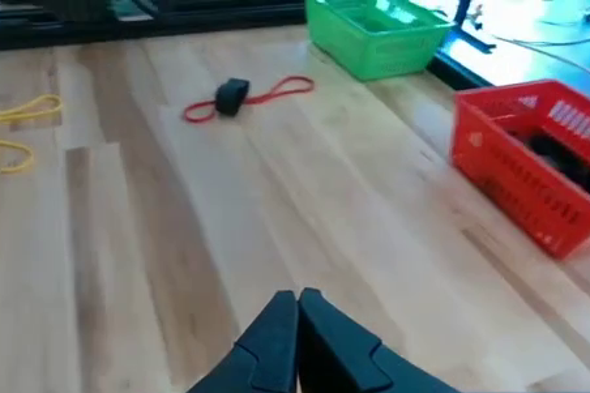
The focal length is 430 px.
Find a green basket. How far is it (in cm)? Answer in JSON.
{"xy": [380, 34], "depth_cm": 42.2}
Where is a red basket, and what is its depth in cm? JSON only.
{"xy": [567, 221], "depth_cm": 27.2}
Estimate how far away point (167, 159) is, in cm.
35.0
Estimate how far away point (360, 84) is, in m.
0.464
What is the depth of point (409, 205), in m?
0.326
